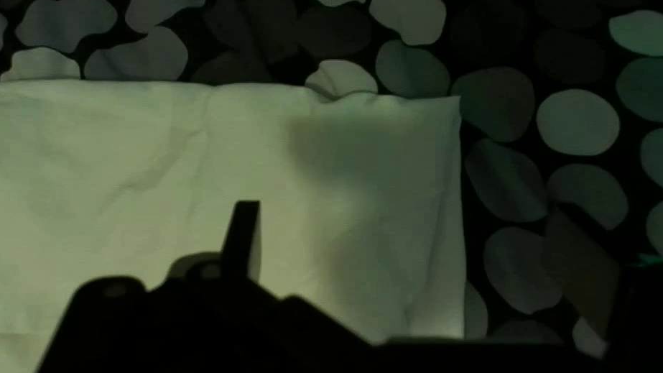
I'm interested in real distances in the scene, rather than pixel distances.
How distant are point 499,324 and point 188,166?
0.208 metres

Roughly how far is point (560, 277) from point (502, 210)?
6.56 inches

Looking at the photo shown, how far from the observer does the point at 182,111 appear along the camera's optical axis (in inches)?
13.08

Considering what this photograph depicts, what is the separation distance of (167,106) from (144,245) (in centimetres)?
9.1

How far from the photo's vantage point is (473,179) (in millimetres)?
324

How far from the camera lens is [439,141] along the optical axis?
0.303 metres

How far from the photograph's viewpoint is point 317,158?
0.315 meters

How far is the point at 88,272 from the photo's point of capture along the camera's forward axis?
0.340 meters

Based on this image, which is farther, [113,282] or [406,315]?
[406,315]

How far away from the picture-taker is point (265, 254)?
12.91 inches

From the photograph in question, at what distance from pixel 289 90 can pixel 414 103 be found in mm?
77

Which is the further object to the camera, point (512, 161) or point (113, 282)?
point (512, 161)

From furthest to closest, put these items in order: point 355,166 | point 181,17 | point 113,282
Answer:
point 181,17 → point 355,166 → point 113,282

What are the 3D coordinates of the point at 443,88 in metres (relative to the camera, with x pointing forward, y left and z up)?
(0.343, -0.072, 0.064)

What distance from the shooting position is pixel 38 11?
43.0 cm

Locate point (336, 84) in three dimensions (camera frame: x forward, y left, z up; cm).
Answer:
(34.3, -0.3, 6.7)

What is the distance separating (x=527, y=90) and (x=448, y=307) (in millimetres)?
140

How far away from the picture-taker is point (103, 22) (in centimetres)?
41.4

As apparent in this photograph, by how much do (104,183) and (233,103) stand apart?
3.97 inches

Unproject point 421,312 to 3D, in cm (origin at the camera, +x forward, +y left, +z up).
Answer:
(31.3, -5.2, -7.3)

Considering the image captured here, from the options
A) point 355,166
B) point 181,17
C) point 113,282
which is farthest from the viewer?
point 181,17

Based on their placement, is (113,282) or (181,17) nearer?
(113,282)

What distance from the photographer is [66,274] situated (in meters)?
0.338
